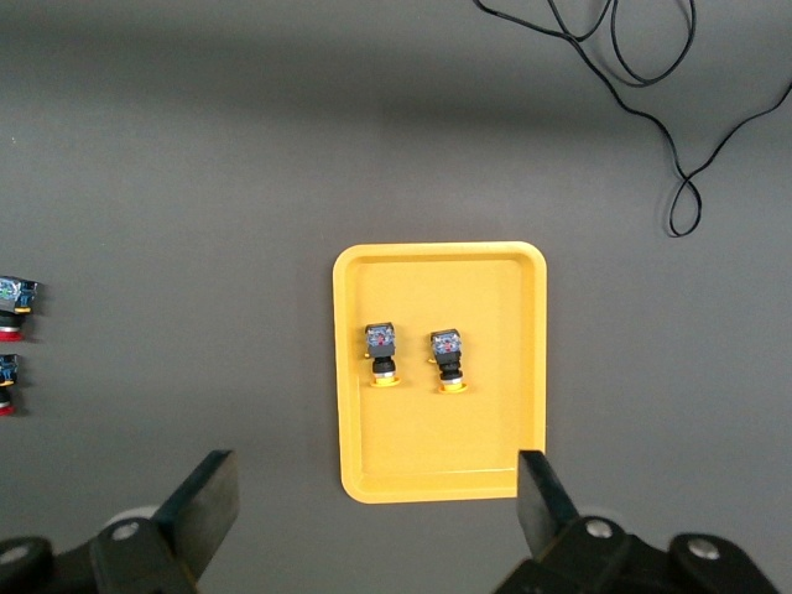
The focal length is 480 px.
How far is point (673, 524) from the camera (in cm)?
66.2
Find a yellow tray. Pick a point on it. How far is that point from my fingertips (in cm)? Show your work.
Where the fingertips would meet: pixel (368, 473), depth ≈ 16.4 cm
Yellow tray: pixel (416, 442), depth ≈ 63.8 cm
Forward = object depth - fingertip depth = 63.8 - 16.4 = 47.4 cm
Right of the fingertips ≈ 3.3 cm
Down from the fingertips ≈ 13.2 cm
Distance = sqrt(forward^2 + right^2 + down^2) = sqrt(47.4^2 + 3.3^2 + 13.2^2) = 49.3 cm
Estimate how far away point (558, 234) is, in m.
0.620
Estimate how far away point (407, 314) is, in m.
0.620
